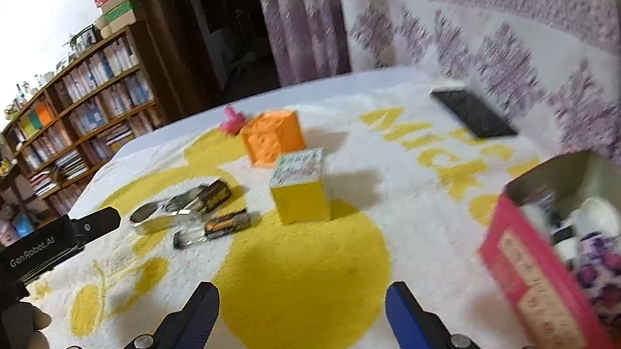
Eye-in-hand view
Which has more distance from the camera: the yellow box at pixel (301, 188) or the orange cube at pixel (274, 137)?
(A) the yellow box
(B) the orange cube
(B) the orange cube
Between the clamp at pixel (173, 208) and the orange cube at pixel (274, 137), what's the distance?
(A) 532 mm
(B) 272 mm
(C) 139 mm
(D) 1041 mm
(C) 139 mm
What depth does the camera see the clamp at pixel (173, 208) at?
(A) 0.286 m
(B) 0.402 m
(A) 0.286 m
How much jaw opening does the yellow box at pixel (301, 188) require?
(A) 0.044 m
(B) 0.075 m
(A) 0.044 m
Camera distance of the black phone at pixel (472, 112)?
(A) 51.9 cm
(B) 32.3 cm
(B) 32.3 cm
